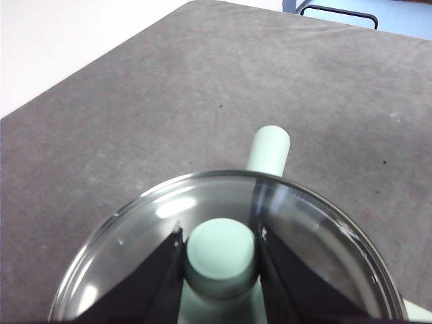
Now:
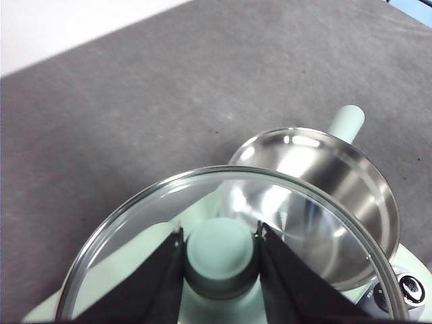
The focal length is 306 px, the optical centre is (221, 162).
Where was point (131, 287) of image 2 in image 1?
on the gripper
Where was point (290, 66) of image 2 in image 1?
[204, 104]
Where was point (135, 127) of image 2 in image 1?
[10, 244]
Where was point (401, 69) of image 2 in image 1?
[327, 71]
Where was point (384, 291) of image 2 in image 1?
moved
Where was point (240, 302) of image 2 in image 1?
moved
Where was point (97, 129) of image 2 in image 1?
out of view
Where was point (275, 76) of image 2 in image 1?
[189, 121]
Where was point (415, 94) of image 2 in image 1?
[352, 91]
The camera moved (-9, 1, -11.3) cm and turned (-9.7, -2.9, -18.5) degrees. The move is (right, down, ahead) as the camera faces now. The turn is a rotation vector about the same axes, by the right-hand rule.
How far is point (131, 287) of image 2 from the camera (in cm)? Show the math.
In image 1: it moves with the camera, so can't triangulate
Estimated depth ≈ 7.9 cm
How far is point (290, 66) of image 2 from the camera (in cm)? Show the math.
In image 1: (204, 104)
Lens distortion: small
Without the rotation = (204, 104) rotated by (9.7, 2.9, 18.5) degrees = (248, 49)
Parallax in x = 248 − 290 = -42 px
Pixels from centre = 248 − 221 = 27 px
Depth = (focal length × move right − pixels from centre × move ahead) / parallax = (306 × (-9) − 27 × (-11.3)) / (-42) = (-2754 − (-305.1)) / (-42) = -2448.9 / (-42) = 58.3 cm
